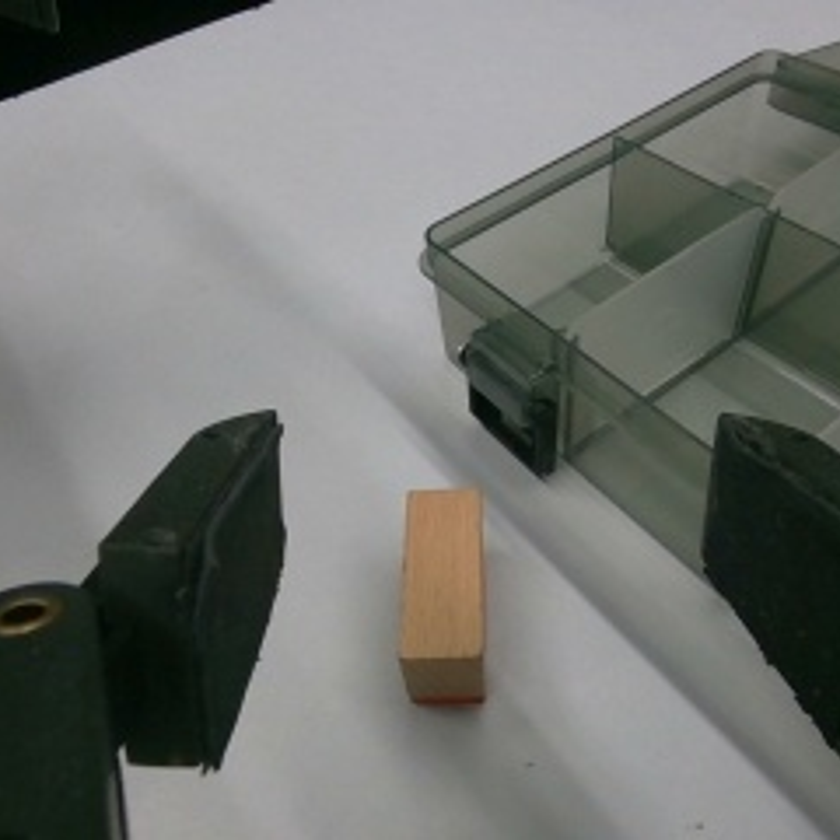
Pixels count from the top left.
| the small wooden block breadth | 0.015 metres |
| the small wooden block size along longest axis | 0.041 metres |
| measured depth of the small wooden block | 0.138 metres |
